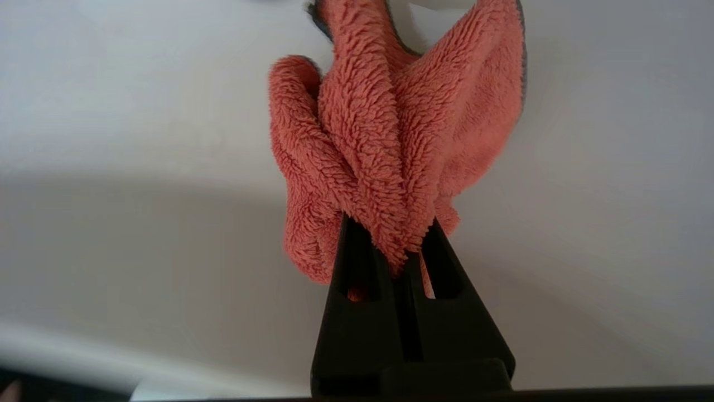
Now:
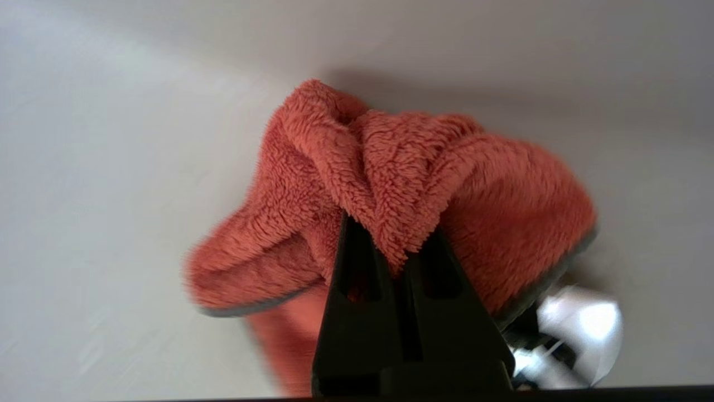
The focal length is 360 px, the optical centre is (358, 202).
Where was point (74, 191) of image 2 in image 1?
out of view
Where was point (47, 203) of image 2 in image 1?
out of view
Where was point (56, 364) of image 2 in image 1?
out of view
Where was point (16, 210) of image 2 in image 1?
out of view
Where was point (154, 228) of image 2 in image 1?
out of view
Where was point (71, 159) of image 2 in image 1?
out of view
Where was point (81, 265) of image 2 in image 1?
out of view
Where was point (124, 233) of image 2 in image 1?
out of view
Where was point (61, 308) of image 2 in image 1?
out of view
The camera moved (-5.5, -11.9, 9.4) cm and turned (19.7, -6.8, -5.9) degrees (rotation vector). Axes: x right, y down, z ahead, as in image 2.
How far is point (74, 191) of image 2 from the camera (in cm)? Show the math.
In image 1: out of view, so can't triangulate
Depth by eye ≈ 17.1 cm
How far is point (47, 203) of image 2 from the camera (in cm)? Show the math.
In image 1: out of view, so can't triangulate
Depth by eye ≈ 17.2 cm
